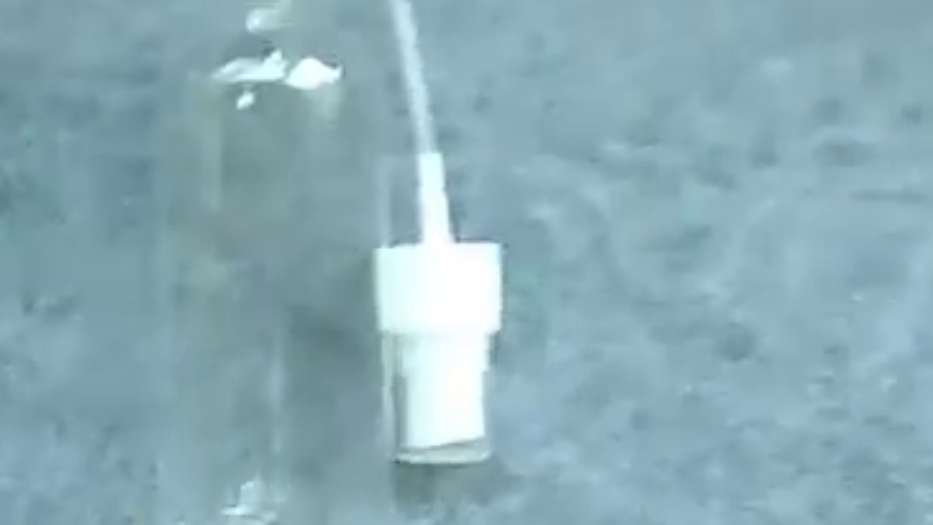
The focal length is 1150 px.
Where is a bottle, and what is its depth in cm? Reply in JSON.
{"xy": [272, 462], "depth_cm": 22.7}
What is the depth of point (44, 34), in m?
0.223
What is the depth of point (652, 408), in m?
0.234
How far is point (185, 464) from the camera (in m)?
0.226
